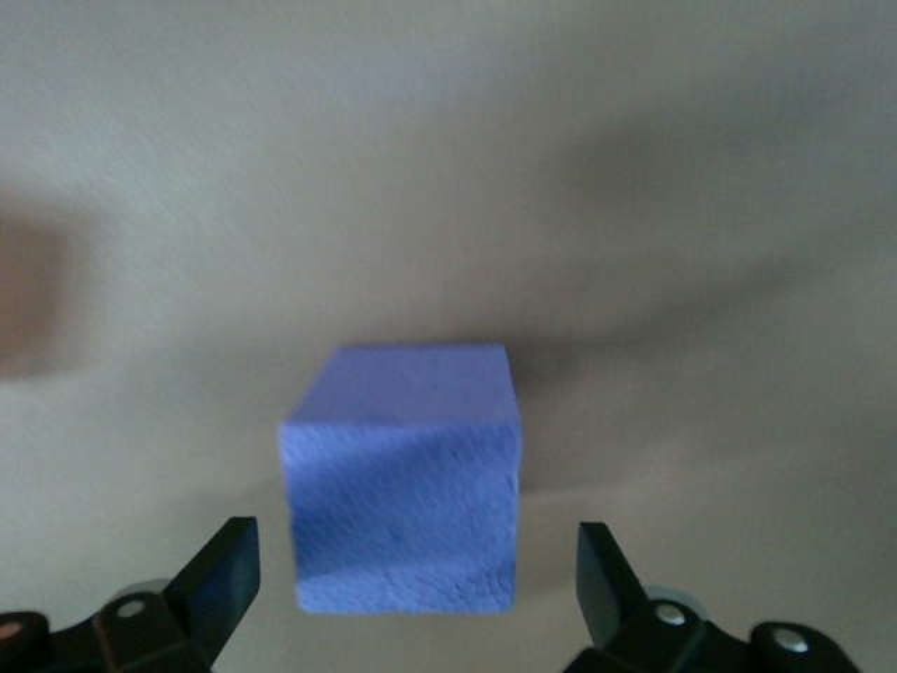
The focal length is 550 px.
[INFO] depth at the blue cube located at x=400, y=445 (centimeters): 12.7
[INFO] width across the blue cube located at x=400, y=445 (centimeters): 5.6
